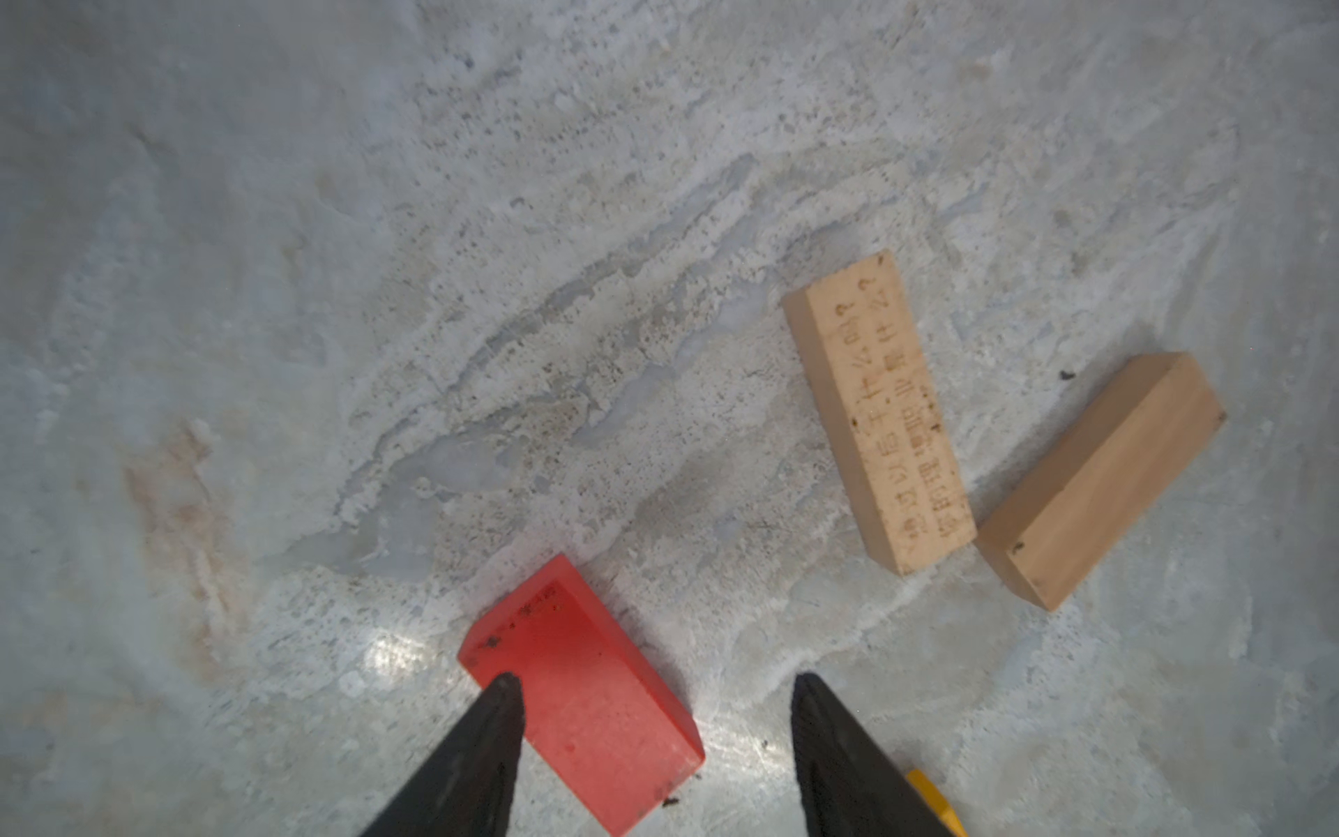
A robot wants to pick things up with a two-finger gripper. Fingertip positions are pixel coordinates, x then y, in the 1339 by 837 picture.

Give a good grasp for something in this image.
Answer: [[792, 455], [944, 379]]

